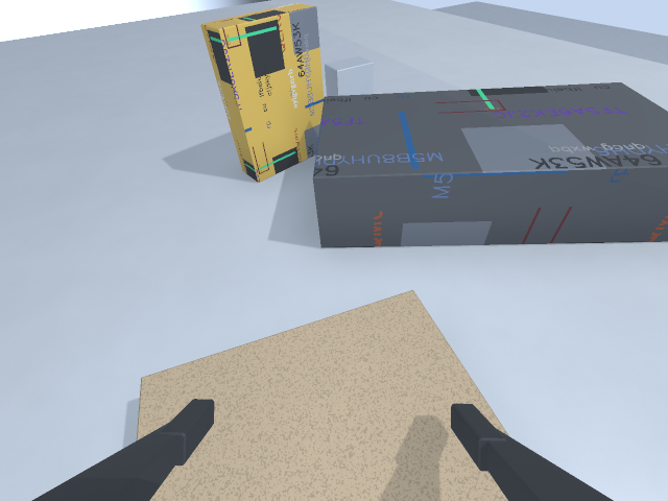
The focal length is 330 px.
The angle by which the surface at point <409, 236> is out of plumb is 0 degrees.
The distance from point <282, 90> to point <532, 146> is 8.0 inches.
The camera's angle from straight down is 45 degrees.
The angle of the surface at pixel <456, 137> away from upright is 90 degrees.
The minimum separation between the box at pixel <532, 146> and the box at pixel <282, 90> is 0.6 inches.
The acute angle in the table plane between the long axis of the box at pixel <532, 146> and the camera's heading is 85 degrees.
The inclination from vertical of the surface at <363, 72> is 0 degrees.
